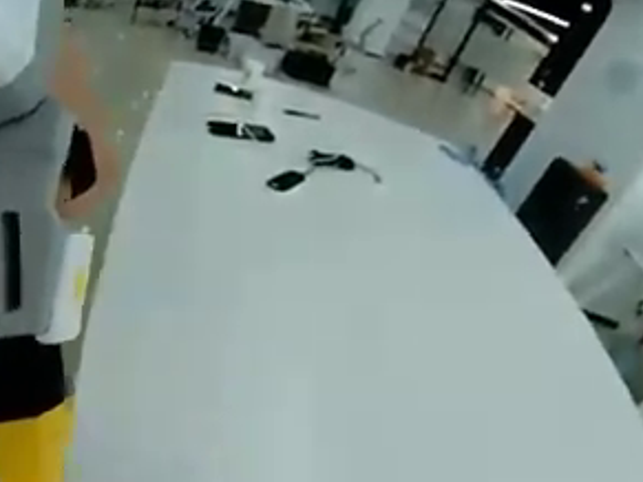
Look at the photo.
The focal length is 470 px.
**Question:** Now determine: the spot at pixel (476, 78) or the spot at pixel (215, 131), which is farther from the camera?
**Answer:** the spot at pixel (476, 78)

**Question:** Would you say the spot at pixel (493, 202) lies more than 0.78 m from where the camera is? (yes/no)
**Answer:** yes

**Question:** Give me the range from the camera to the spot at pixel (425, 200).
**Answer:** 1.27 m

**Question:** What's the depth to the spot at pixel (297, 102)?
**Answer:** 1.54 m

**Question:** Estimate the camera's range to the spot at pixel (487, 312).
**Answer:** 0.93 m

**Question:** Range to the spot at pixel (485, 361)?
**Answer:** 0.79 m

